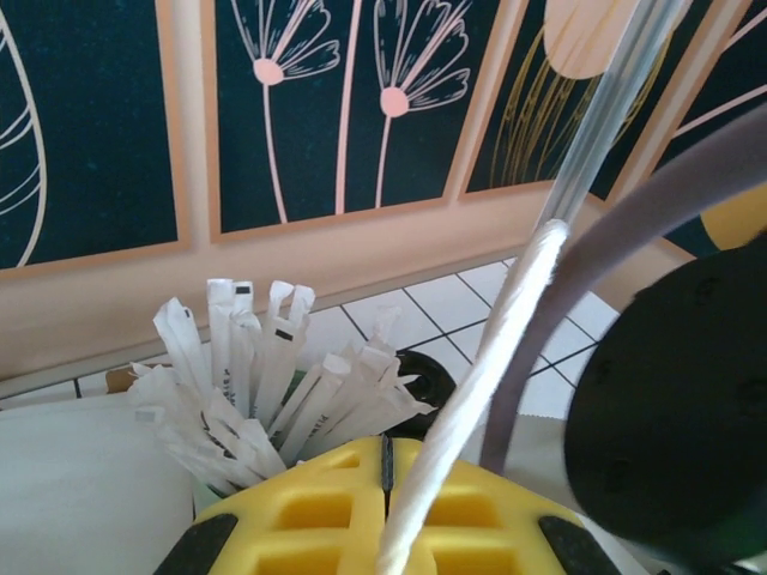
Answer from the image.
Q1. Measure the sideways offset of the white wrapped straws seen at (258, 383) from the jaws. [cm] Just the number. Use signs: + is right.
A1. -7.8

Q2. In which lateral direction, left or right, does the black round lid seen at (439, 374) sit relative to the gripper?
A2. right

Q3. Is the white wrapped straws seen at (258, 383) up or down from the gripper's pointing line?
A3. down

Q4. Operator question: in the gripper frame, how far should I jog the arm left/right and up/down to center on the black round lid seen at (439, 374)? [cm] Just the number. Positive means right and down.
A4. 4.5, 16.5

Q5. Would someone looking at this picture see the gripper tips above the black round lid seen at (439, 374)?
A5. no

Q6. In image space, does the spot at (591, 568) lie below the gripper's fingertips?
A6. yes

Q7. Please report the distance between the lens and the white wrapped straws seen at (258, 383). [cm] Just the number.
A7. 29.0

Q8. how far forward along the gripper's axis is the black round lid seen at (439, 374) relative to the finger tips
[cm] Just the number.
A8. 25.2

